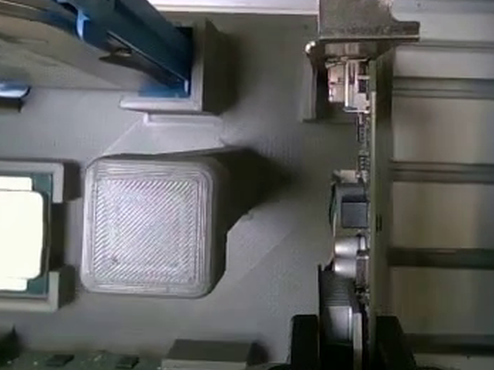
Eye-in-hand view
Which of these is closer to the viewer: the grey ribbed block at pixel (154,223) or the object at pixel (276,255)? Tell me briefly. The grey ribbed block.
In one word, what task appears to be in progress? Assembly
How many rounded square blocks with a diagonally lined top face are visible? One
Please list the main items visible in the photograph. Grey rounded block, blue board, green-edged chip, upright card, slotted holders
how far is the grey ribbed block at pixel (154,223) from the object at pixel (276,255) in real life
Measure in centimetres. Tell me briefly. Straight line: 14.6 cm.
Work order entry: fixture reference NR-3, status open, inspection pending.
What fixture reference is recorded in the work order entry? The recorded fixture reference is NR-3.
